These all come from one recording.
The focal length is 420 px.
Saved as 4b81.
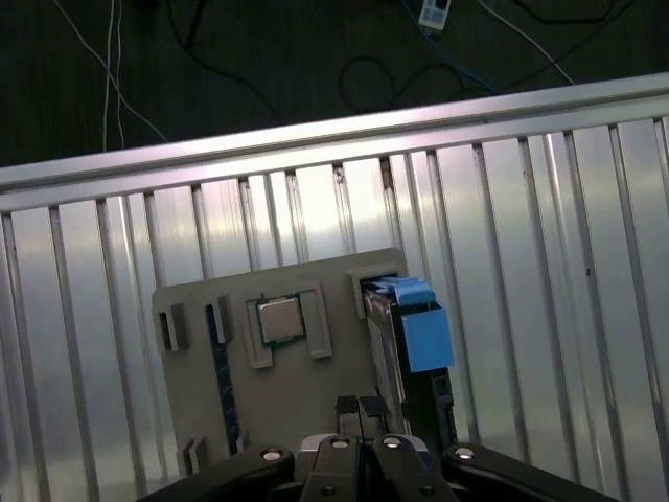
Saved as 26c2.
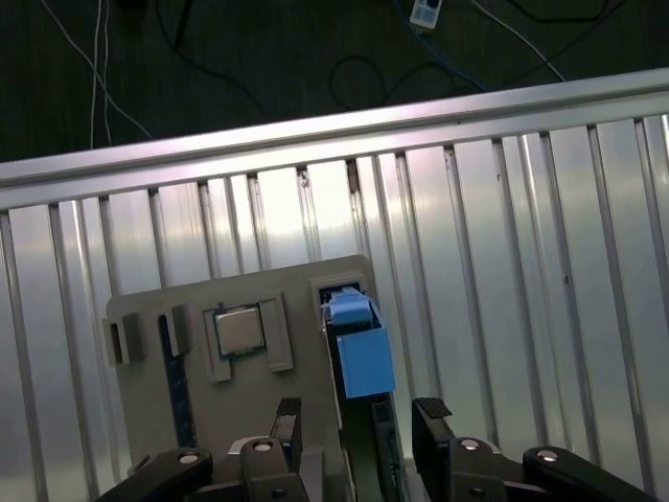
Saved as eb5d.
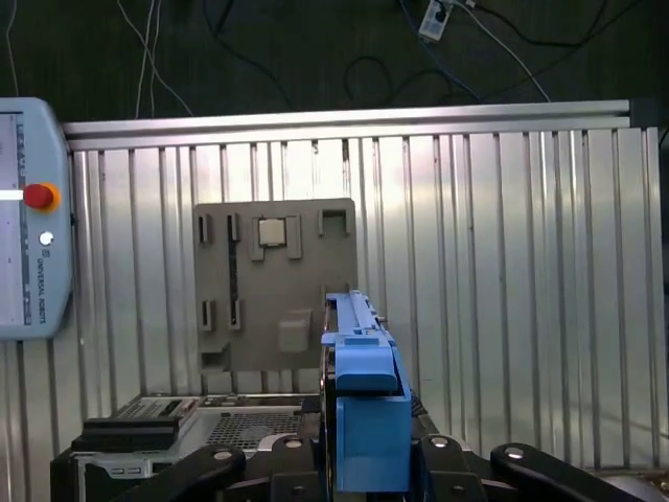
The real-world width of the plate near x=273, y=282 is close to 20.8 centimetres.
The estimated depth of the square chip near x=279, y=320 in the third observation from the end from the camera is 32.7 centimetres.
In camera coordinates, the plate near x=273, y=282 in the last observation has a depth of 53.5 centimetres.
